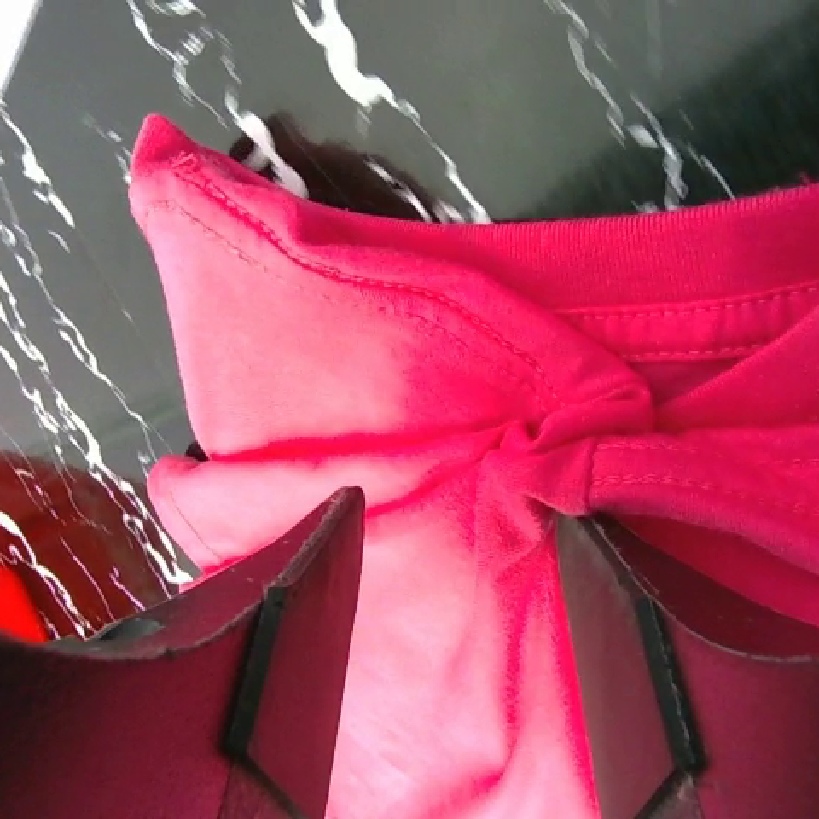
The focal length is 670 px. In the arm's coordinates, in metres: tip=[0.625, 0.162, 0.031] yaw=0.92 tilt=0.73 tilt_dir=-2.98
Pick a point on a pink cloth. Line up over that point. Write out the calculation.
Pink cloth: pixel (760, 379)
Spot straight below the gripper: (457, 503)
Error right in the image ≈ 0.057 m
Error up in the image ≈ 0.038 m
Image right, in the arm's axes = (cos(yaw), sin(yaw)) = (cos(0.92), sin(0.92)) = (0.606, 0.796)
Image up, in the arm's axes = (-sin(yaw), cos(yaw)) = (-0.796, 0.606)
Move = error right * image right + error up * image up = 0.057 * (0.606, 0.796) + 0.038 * (-0.796, 0.606) = (0.004, 0.068) m
New position = tip + move = (0.625, 0.162) + (0.004, 0.068) = (0.629, 0.230) m
Distance to move = sqrt(0.004^2 + 0.068^2) = 0.068 m
Lined up to begin with (within 0.02 m)? 0.068 >= 0.02, so no
